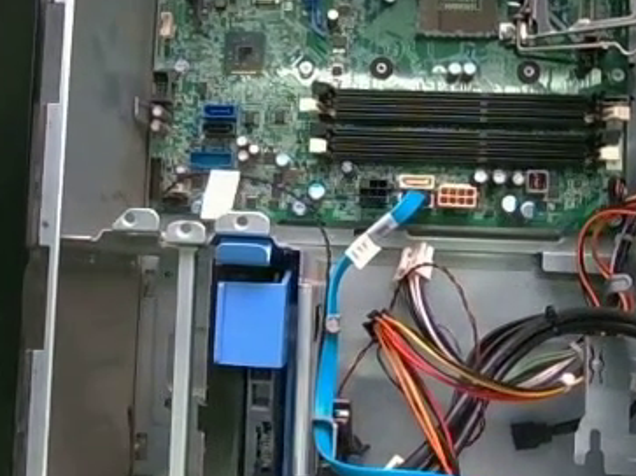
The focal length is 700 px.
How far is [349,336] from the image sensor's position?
14.16 inches

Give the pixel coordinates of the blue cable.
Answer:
(326, 375)

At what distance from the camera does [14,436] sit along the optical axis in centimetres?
20.2

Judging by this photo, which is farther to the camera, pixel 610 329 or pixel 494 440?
pixel 494 440

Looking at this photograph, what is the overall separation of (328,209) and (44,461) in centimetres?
19.1

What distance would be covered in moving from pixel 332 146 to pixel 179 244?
14.7cm

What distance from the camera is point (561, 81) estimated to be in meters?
0.35

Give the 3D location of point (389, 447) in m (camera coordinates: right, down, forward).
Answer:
(0.037, 0.109, 0.359)

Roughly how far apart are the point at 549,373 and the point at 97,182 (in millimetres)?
228

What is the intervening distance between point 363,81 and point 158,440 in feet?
0.71

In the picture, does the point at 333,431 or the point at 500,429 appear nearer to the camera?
the point at 333,431

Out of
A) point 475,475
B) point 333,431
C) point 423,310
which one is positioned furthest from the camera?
point 475,475

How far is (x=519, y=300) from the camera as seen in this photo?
0.36 metres

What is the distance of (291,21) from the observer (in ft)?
1.19

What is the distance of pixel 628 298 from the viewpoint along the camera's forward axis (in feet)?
1.05

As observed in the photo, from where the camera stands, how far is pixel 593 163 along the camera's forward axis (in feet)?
1.13

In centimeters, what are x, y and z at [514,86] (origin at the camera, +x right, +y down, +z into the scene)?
(10.0, -7.7, 35.3)

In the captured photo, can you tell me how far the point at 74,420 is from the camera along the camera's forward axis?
0.28m
